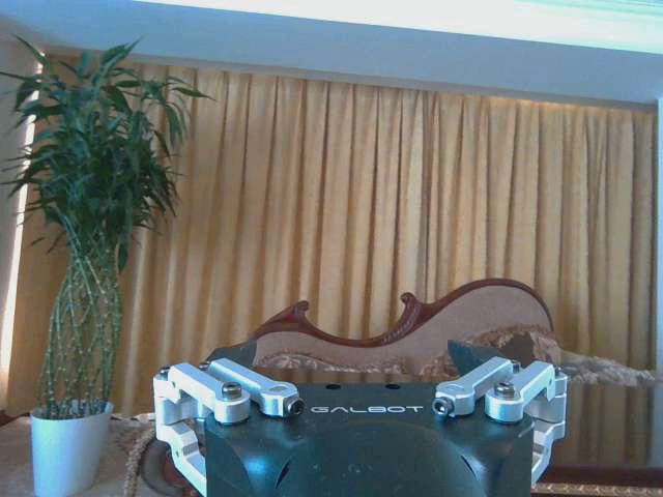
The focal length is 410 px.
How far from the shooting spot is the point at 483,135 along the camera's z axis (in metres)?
2.838

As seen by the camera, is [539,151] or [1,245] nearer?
[1,245]

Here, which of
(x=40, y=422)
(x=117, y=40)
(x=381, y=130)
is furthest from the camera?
(x=381, y=130)

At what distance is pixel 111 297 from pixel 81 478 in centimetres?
81.4

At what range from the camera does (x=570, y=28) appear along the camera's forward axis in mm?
2003

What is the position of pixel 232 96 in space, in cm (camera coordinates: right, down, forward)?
(-67.0, -104.3, 270.2)

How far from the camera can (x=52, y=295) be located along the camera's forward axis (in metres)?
2.507

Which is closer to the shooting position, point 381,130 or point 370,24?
point 370,24

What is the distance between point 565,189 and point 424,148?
105.5 cm

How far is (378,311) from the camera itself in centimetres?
267.0

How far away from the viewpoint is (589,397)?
0.850 meters

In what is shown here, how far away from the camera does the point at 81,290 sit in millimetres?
1886

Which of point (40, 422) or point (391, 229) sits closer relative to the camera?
point (40, 422)

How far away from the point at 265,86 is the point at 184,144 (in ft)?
2.168

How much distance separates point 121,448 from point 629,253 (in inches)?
136.63

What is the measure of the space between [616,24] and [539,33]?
39.9 centimetres

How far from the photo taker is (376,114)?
2.765m

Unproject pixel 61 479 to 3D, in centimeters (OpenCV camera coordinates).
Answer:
(-118.7, 99.0, 176.7)

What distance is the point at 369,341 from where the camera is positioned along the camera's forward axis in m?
2.136

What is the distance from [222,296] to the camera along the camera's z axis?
2649 millimetres

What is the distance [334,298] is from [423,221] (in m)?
0.787

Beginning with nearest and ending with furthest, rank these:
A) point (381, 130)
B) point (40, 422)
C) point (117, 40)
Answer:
point (40, 422), point (117, 40), point (381, 130)

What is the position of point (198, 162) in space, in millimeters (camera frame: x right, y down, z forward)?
(-882, -599, 2660)
